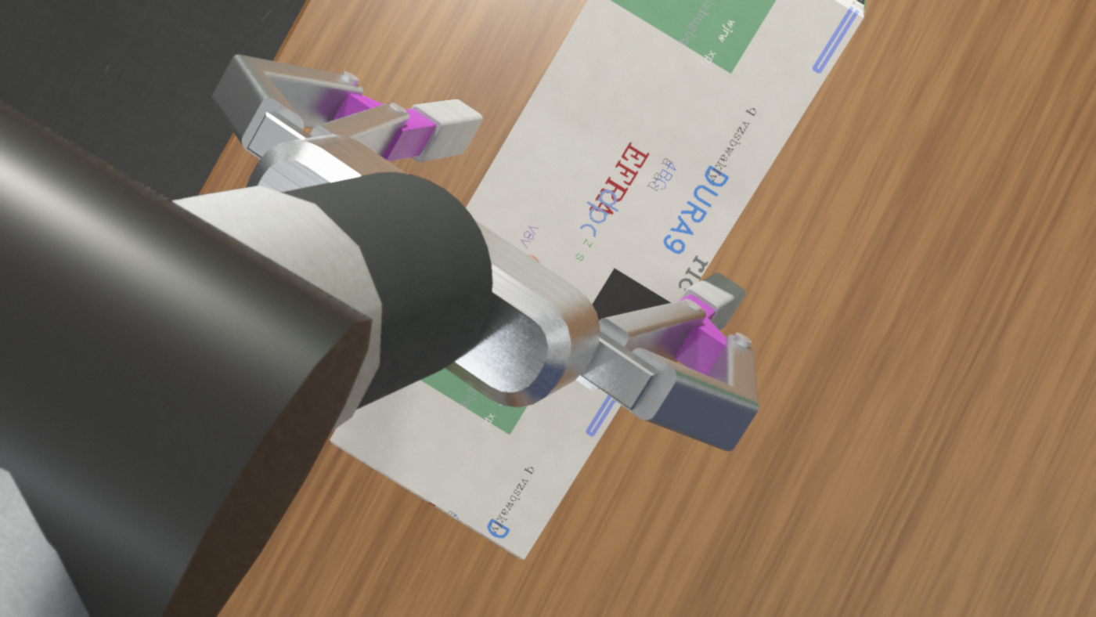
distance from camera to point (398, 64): 93.6 cm
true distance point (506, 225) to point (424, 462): 7.0 cm
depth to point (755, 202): 92.8 cm
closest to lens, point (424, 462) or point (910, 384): point (424, 462)
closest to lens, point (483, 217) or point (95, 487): point (95, 487)
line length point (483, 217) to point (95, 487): 29.4 cm
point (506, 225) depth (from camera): 60.2 cm
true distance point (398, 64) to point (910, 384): 24.6 cm
